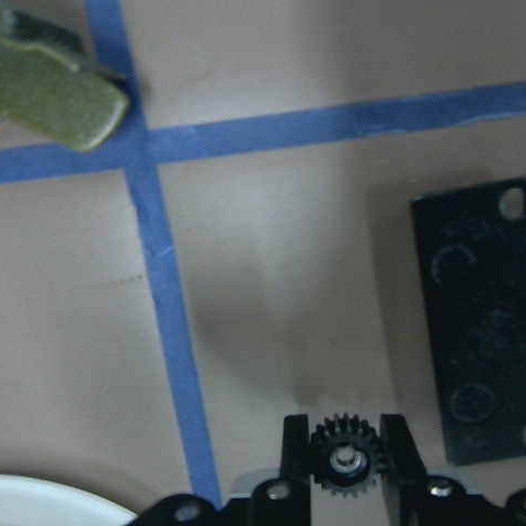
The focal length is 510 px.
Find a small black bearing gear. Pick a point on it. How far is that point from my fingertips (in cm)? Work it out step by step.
Where the fingertips would meet: pixel (343, 446), depth ≈ 16.0 cm
Small black bearing gear: pixel (346, 444), depth ≈ 14.5 cm
Ahead = object depth - fingertip depth = 14.5 - 16.0 = -1.5 cm
Right of the fingertips ≈ 0.0 cm
Down from the fingertips ≈ -0.6 cm
Distance = sqrt(ahead^2 + right^2 + down^2) = sqrt((-1.5)^2 + 0.0^2 + (-0.6)^2) = 1.6 cm
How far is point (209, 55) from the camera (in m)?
0.142
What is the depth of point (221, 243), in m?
0.156
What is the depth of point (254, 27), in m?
0.140
